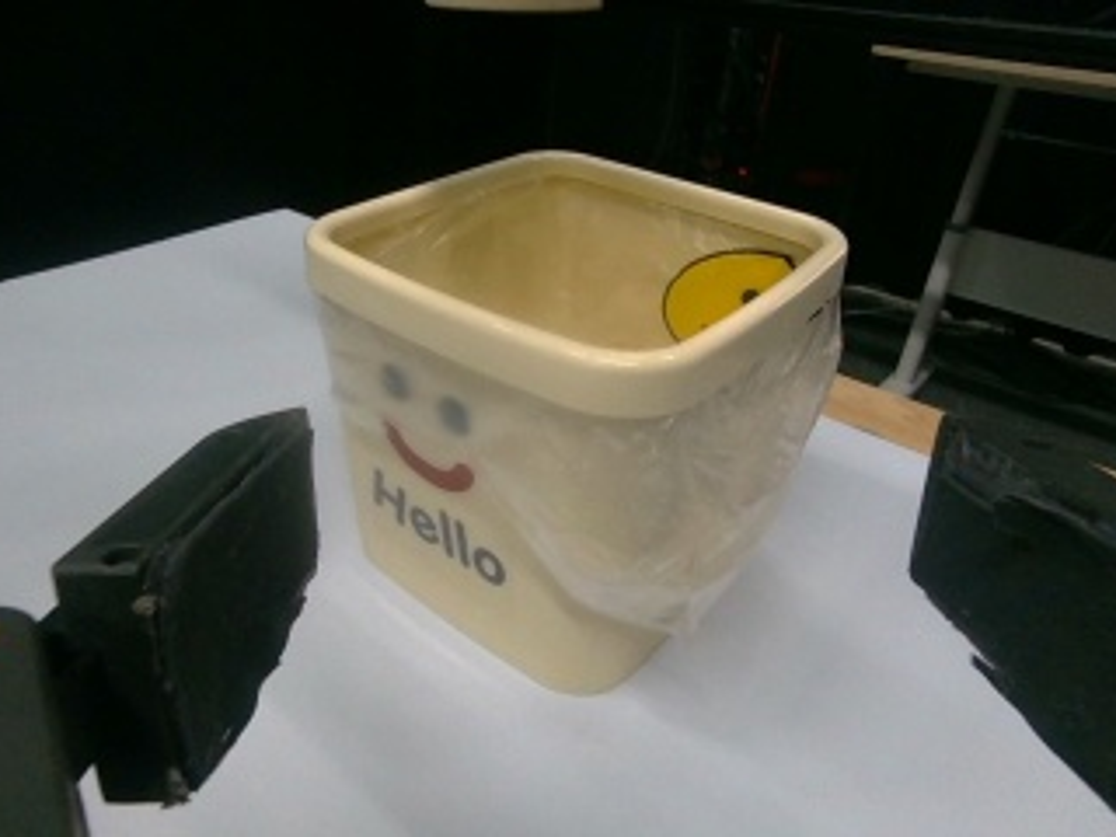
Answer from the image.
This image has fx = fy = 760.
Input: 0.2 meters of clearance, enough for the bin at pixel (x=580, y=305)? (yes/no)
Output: yes
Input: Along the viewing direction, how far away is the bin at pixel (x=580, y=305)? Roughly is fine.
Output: 15 inches
